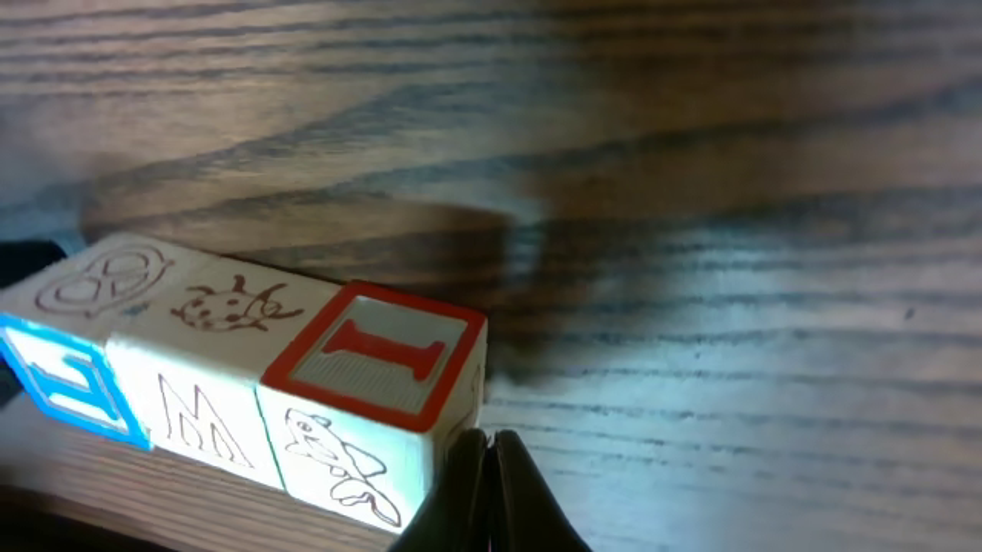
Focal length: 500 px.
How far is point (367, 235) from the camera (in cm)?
9.4
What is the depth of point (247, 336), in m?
0.09
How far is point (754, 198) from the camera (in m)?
0.07
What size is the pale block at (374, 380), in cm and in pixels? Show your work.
True span ≈ 4.1 cm
Edge pixels: (331, 510), (403, 294)
Span in the image = sqrt((403 - 331)^2 + (510 - 294)^2) = 228 px
